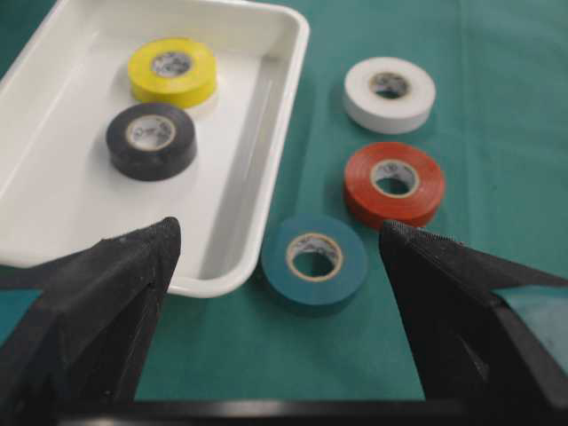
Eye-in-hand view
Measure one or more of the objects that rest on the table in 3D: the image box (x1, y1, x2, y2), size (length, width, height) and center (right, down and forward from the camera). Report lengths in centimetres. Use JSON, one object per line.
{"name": "blue tape roll", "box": [261, 216, 367, 306], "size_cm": [6.7, 6.3, 2.0], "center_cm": [1.9, 3.6, 37.6]}
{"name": "white tape roll", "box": [344, 57, 436, 134], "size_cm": [7.7, 7.3, 1.9], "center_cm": [8.7, -9.9, 47.8]}

